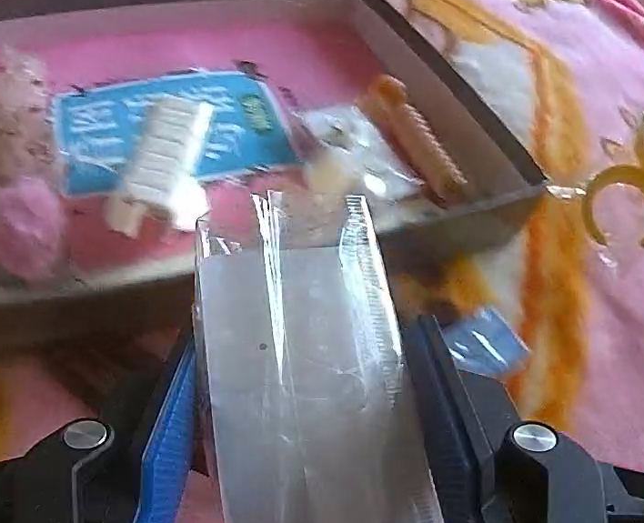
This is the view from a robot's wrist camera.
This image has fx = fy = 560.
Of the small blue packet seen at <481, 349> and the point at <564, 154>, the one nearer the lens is the small blue packet seen at <481, 349>.
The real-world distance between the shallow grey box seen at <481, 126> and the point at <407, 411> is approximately 22.8 centimeters.
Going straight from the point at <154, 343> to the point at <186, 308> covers 2.2 centimeters.
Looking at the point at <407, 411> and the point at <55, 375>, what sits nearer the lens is the point at <407, 411>.
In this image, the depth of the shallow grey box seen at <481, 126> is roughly 29.8 centimeters.
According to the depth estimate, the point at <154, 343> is 21.3 centimeters from the camera.
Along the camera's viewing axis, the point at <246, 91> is 30.8 centimeters out.
